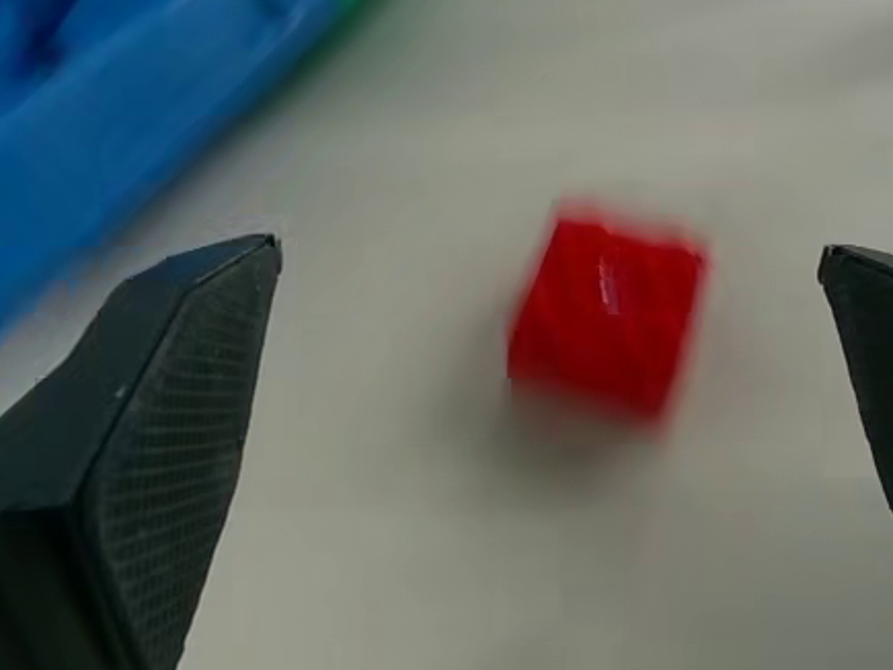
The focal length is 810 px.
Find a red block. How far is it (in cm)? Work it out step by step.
Position in the image: (602, 327)
Edge pixels: (582, 399), (631, 224)
Size in pixels = sqrt((631 - 582)^2 + (399 - 224)^2) = 182 px
Real size ≈ 3.4 cm
Depth = focal length * real size / size in pixels = 810 * 3.4 / 182 = 15.1 cm
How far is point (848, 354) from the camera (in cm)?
9.7
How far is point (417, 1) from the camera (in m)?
0.24
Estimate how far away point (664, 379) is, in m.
0.14
